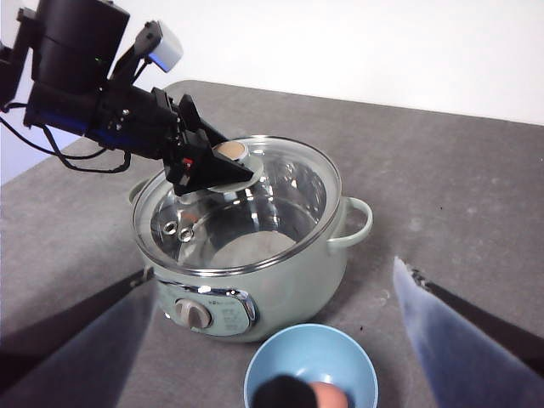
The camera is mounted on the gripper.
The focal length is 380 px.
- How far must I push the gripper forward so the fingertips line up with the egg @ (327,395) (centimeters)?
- 16.3 centimeters
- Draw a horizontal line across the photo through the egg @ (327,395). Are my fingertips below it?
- No
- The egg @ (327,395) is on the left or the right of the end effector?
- Right
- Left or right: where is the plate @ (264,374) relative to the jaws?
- Left
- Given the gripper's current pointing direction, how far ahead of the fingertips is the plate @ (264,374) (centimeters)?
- 17.8 centimeters
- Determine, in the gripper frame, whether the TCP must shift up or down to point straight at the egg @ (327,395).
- Down
